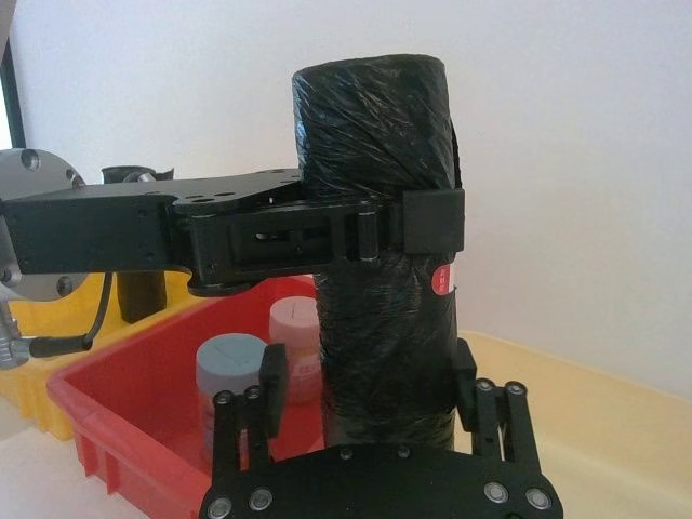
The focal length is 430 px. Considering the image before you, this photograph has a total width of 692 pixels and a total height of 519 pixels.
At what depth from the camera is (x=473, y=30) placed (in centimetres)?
34.9

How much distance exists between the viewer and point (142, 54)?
530 mm

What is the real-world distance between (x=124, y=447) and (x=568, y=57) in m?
0.396

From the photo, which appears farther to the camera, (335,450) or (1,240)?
(1,240)

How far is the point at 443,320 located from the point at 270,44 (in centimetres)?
40.1

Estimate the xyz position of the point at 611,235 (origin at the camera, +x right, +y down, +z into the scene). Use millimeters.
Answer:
(214, -20, 343)

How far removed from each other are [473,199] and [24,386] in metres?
0.380

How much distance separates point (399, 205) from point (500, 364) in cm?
27.7

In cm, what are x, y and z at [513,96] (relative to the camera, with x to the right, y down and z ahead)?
(13.6, -13.4, 34.7)

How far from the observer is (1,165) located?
0.142m

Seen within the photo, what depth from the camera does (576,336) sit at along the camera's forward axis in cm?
37.5

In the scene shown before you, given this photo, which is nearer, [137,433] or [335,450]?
[335,450]

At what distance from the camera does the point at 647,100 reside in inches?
12.06

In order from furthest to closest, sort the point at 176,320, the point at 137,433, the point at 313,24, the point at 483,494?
the point at 313,24 > the point at 176,320 > the point at 137,433 > the point at 483,494

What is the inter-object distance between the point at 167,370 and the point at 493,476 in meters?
0.297

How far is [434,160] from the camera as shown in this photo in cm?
11.8

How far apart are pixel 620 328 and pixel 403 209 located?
330 millimetres

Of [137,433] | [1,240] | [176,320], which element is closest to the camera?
[1,240]

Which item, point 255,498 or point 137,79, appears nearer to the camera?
point 255,498

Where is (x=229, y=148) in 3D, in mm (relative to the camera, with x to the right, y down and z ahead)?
(-141, -133, 505)

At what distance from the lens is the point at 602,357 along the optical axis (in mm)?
369

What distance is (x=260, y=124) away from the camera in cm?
47.5

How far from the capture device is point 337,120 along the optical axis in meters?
0.114
